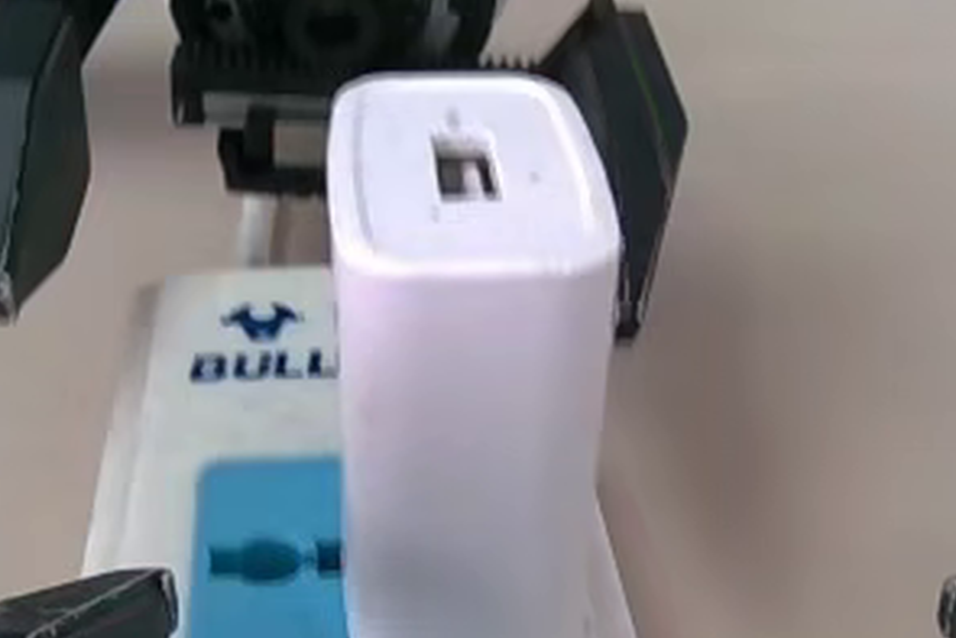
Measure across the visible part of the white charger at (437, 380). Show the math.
Real span ≈ 2.3 cm
Edge pixels: (341, 380), (604, 380)
Span in the image = 604 - 341 = 263 px
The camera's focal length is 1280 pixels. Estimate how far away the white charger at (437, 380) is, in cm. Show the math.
Distance from the camera = focal length · real span / span in the image = 1280 · 2.3 / 263 = 11.2 cm
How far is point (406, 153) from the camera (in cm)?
11.9
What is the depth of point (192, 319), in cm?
17.9
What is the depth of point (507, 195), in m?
0.113
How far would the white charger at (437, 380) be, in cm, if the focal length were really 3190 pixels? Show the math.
Distance from the camera = focal length · real span / span in the image = 3190 · 2.3 / 263 = 27.9 cm
